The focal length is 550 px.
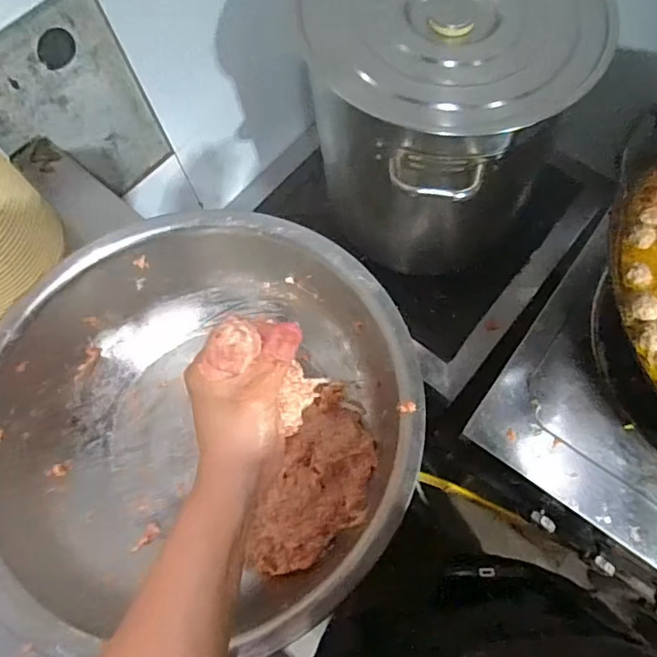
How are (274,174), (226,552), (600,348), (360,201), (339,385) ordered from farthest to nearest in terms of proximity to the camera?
(274,174) > (360,201) > (600,348) > (339,385) > (226,552)

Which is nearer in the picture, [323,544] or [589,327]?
[323,544]

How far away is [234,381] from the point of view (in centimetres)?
34.7

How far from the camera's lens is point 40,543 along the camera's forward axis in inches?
19.20

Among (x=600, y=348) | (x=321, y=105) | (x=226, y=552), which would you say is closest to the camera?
(x=226, y=552)

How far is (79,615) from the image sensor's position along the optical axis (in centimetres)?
47.1

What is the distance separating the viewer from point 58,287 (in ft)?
1.722

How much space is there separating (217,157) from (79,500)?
25.85 inches

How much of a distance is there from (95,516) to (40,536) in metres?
0.047

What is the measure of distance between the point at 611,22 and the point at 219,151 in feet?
2.112

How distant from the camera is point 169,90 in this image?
82.1 cm

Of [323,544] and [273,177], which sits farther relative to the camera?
[273,177]

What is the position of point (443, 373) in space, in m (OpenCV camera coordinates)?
(0.202, 0.079, 0.944)

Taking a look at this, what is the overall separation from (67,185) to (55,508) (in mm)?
388

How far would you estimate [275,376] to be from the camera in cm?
34.7

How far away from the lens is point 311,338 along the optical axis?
0.580 m

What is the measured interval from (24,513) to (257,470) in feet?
0.857

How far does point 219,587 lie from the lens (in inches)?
12.74

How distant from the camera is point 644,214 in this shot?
1.821 ft

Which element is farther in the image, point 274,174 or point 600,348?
point 274,174

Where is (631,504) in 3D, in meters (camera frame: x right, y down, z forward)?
(0.342, 0.199, 0.591)

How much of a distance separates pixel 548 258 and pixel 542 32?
0.410 metres

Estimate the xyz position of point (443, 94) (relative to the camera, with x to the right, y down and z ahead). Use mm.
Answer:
(158, -319, 734)
